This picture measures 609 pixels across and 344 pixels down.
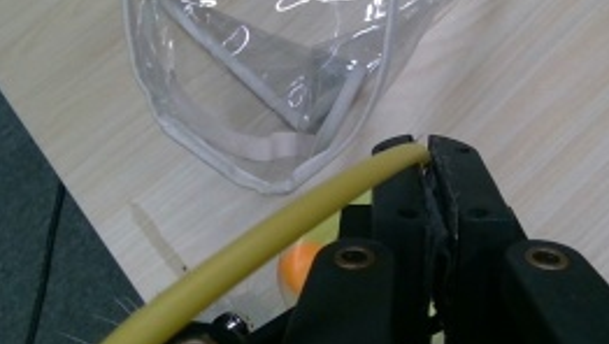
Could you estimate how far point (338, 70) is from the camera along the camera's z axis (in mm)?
387

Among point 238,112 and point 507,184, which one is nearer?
point 507,184

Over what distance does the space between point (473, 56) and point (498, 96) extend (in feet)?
0.124

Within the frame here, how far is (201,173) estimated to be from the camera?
0.387 metres

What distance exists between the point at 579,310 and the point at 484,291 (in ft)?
0.068

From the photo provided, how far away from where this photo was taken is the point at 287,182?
0.262 m

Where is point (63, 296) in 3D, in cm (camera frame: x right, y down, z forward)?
(-46.1, 24.1, 105.8)

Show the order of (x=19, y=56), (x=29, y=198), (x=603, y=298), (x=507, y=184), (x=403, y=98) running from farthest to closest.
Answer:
1. (x=29, y=198)
2. (x=19, y=56)
3. (x=403, y=98)
4. (x=507, y=184)
5. (x=603, y=298)

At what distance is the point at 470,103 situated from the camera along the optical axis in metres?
0.362

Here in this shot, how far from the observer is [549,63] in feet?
1.175

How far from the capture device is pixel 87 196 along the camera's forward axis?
1.305 feet

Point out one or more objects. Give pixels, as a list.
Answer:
- yellow cord [233,263]

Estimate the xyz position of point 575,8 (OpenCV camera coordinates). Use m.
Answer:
(0.214, -0.130, 0.367)

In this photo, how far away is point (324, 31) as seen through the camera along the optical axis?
0.402 metres

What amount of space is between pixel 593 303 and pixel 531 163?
308mm

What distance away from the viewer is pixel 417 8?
390 mm

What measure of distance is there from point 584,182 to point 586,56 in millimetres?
100

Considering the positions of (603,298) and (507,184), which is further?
(507,184)
